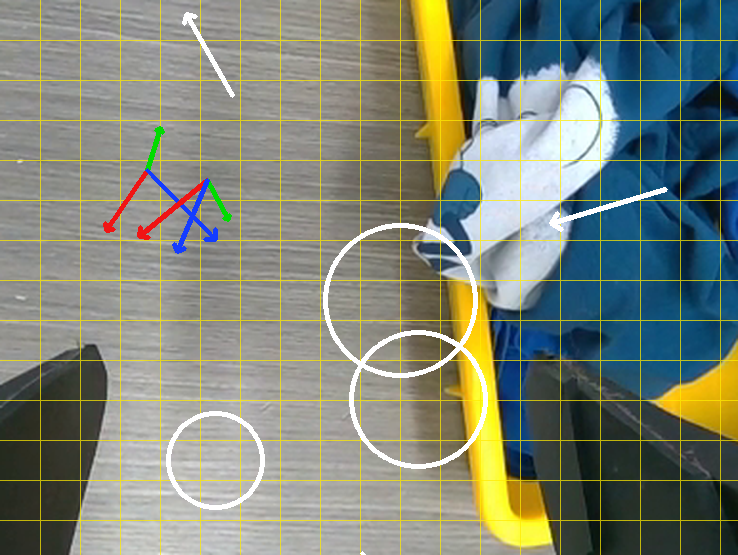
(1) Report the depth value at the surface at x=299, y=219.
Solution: Around 36.7 cm.
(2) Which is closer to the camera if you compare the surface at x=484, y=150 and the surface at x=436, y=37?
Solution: The surface at x=484, y=150 is closer.
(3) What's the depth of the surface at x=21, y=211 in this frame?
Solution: About 34.3 cm from the camera.
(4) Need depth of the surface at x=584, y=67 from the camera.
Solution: Around 26.2 cm.
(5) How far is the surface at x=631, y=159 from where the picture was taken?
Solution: 29.0 cm or so.
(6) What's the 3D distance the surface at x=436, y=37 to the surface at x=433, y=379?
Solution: Around 16.1 cm, point to point.
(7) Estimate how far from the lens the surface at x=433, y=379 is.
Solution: Maybe 37.3 cm.
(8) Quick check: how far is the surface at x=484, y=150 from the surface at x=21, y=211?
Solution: Somewhere around 21.9 cm.
